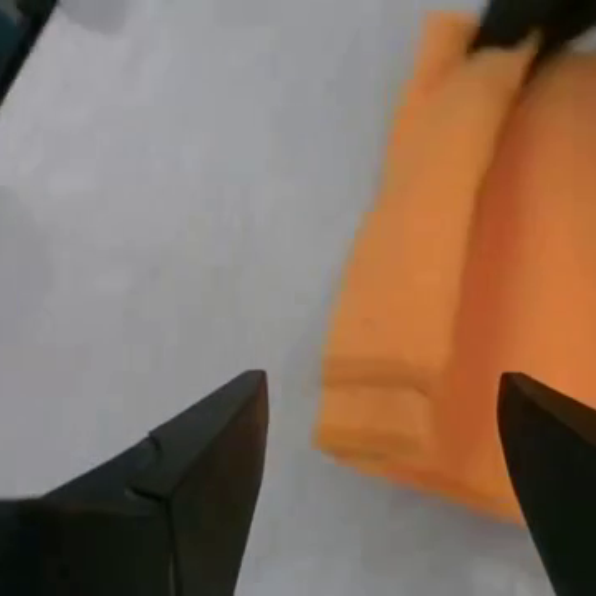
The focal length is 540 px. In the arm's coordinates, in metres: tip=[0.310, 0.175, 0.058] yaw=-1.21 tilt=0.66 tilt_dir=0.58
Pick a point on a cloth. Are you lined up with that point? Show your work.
Cloth: pixel (374, 447)
Where the gripper would land if lowered straight down: (399, 406)
Gap right in the image ~ -0.006 m
Gap up in the image ~ -0.011 m
Image right, in the arm's axes = (cos(yaw), sin(yaw)) = (cos(-1.21), sin(-1.21)) = (0.353, -0.936)
Image up, in the arm's axes = (-sin(yaw), cos(yaw)) = (0.936, 0.353)
Move = gap right * image right + gap up * image up = -0.006 * (0.353, -0.936) + (-0.011) * (0.936, 0.353) = (-0.012, 0.002) m
New position = tip + move = (0.310, 0.175) + (-0.012, 0.002) = (0.298, 0.177) m
Distance to move = sqrt((-0.012)**2 + 0.002**2) = 0.012 m
Lined up (within 0.02 m)? 0.012 < 0.02, so yes
